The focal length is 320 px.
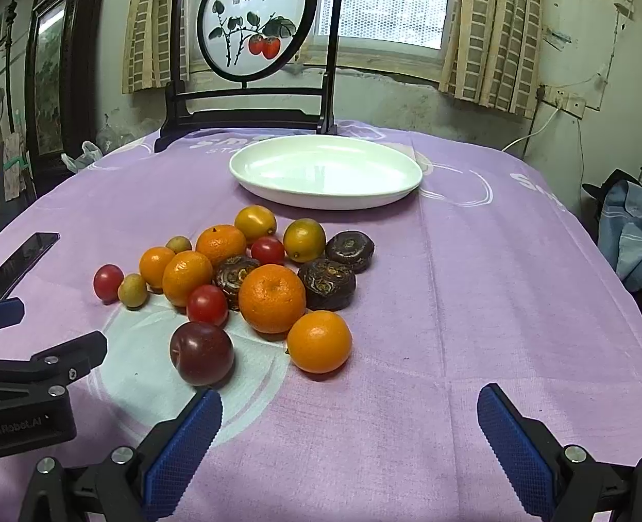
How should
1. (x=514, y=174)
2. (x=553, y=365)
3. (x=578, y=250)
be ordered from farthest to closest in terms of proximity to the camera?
(x=514, y=174)
(x=578, y=250)
(x=553, y=365)

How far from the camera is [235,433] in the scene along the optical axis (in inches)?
6.03

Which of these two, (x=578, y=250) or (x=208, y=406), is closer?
(x=208, y=406)

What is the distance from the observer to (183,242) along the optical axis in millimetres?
268

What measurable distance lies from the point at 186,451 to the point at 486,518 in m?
0.149

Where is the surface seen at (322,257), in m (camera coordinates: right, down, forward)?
(0.002, -0.003, 0.279)

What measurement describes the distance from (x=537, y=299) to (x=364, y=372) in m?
0.184

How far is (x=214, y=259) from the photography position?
0.248 metres

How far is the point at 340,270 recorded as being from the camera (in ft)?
0.784

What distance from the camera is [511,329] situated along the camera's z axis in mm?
214

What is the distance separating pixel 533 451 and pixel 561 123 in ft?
4.425

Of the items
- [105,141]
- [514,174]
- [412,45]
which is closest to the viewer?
[514,174]

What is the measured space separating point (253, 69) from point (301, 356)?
22.15 inches

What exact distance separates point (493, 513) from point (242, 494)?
13.3cm

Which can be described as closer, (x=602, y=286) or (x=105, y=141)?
(x=602, y=286)

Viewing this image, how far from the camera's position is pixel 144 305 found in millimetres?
230

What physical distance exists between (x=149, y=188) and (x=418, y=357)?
0.422 metres

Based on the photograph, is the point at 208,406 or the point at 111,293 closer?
the point at 208,406

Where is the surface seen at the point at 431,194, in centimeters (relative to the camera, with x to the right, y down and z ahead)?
(14.4, -9.2, 39.9)

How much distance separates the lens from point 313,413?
0.166m

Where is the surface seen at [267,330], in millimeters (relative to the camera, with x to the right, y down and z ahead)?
(-35, 45, 201)

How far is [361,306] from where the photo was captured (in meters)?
0.237

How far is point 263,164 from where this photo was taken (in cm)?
45.6
